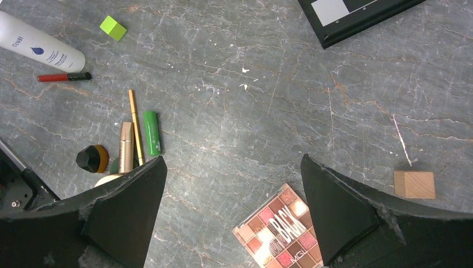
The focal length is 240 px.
(1) After img = np.fliplr(img), which side of the bronze tube is the wooden cube located at 414,185 on, right or left?
Solution: left
(2) Using pixel coordinates with the origin at the top-left corner, does the wooden cube located at 414,185 have a larger x value than the bronze tube?
Solution: yes
